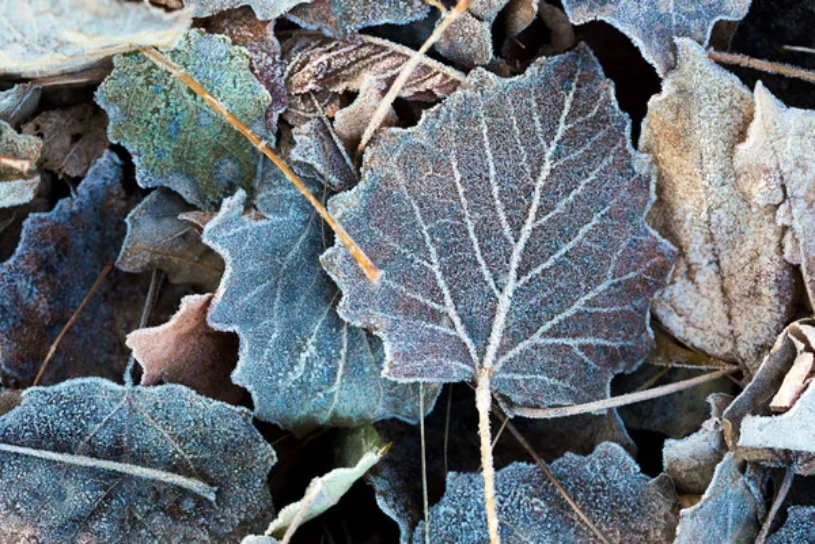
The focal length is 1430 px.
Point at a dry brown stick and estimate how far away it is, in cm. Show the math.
Pixel: (269, 154)
Edges: (141, 48), (381, 274)
Apparent size = √((381 - 141)² + (274 - 48)²) = 330 px
True size ≈ 5.0 cm
Depth = focal length × true size / apparent size = 1430 × 5.0 / 330 = 21.7 cm
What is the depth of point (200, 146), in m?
0.229
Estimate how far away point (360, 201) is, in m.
0.217
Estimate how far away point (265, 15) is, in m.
0.221
